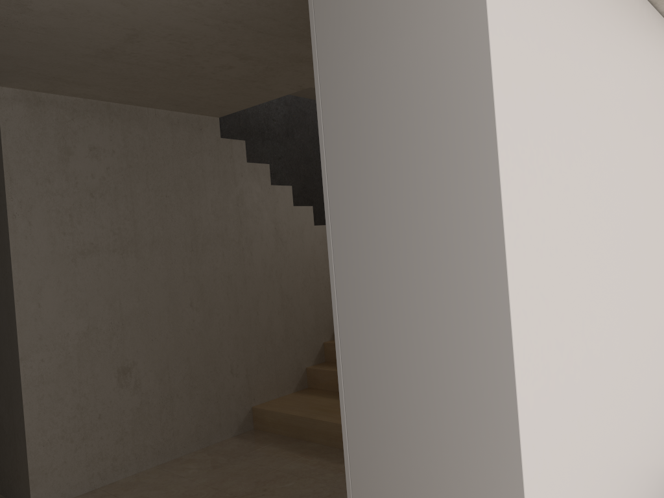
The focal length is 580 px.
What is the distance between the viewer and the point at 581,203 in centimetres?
189

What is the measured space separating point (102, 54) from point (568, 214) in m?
2.42

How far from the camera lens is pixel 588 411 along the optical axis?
6.02 feet

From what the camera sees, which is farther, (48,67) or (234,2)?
(48,67)

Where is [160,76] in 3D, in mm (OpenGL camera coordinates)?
(-1012, 1020, -3394)

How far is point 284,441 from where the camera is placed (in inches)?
168

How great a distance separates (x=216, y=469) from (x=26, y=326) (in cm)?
150

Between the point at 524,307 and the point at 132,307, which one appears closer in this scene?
the point at 524,307

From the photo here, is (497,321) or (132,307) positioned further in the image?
(132,307)

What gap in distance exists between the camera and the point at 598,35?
7.03 ft

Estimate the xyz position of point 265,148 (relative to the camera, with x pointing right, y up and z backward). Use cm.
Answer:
(-69, 104, -598)

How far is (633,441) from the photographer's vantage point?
219 cm

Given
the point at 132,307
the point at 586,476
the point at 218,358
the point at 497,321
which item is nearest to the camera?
the point at 497,321

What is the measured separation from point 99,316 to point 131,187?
898 mm

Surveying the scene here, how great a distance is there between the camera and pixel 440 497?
1617 mm

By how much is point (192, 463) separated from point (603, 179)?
3201 mm

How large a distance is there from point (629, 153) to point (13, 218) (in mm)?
3255

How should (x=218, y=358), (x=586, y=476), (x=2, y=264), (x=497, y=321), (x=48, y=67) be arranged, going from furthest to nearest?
1. (x=218, y=358)
2. (x=2, y=264)
3. (x=48, y=67)
4. (x=586, y=476)
5. (x=497, y=321)

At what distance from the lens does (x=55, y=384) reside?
11.5 feet

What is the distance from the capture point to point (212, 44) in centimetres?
295

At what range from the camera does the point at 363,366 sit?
177 cm

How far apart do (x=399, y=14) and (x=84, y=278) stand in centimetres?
283

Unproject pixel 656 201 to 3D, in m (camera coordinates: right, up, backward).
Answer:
(1.51, 0.22, -2.68)
